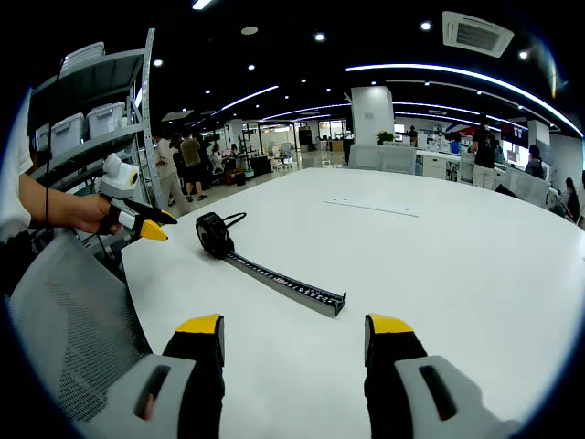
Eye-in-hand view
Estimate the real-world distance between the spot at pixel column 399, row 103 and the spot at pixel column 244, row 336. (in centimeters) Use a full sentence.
From the spot at pixel column 399, row 103 to the spot at pixel column 244, row 336 it is 711 centimeters.

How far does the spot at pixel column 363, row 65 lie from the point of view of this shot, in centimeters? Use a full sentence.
The distance between the lens and the spot at pixel column 363, row 65 is 281 centimeters.

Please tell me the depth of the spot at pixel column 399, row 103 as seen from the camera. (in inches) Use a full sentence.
The distance between the lens and the spot at pixel column 399, row 103 is 188 inches.

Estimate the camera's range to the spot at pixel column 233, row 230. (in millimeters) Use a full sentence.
Relative to the camera, the spot at pixel column 233, row 230 sits at a depth of 481 millimeters.

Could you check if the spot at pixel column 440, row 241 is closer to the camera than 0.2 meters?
No

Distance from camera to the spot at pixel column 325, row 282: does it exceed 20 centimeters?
Yes

